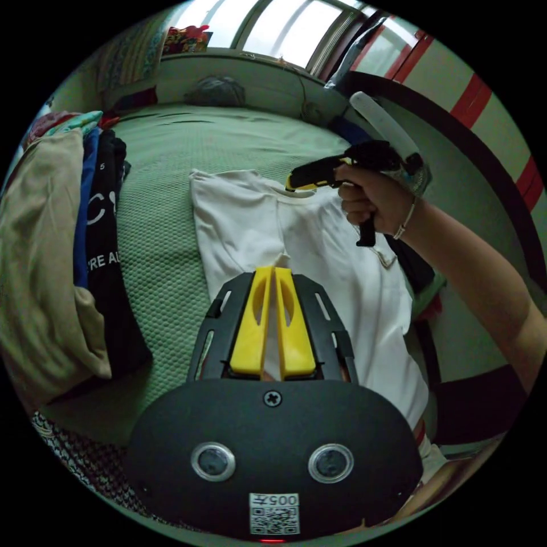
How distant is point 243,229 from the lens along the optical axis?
0.294 metres

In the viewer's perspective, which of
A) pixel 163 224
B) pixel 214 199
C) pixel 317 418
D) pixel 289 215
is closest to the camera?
pixel 317 418

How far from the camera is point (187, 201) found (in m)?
0.270

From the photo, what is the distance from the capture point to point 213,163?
1.143 ft

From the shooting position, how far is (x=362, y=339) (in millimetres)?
285

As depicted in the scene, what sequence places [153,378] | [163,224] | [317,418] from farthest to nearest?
[163,224], [153,378], [317,418]

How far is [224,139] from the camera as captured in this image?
0.435 m

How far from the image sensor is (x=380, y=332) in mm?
309

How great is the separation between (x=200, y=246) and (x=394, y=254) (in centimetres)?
55.4

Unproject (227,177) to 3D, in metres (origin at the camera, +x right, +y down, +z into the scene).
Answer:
(-0.121, -0.248, 0.336)

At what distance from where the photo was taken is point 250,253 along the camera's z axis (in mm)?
281

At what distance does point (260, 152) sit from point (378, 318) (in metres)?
0.614

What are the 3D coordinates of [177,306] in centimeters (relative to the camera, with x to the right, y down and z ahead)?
(-14.7, 4.2, 21.0)

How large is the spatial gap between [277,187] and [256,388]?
0.428 m

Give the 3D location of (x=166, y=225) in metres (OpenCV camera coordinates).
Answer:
(-0.194, -0.094, 0.235)

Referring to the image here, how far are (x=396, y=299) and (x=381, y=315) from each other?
10.1 centimetres

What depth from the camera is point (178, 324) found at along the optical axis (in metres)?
0.203

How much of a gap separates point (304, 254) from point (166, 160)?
451 mm

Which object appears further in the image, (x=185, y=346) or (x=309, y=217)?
(x=309, y=217)

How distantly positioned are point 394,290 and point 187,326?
49.8 cm

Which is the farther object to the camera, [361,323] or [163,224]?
[361,323]

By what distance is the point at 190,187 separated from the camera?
0.285 metres
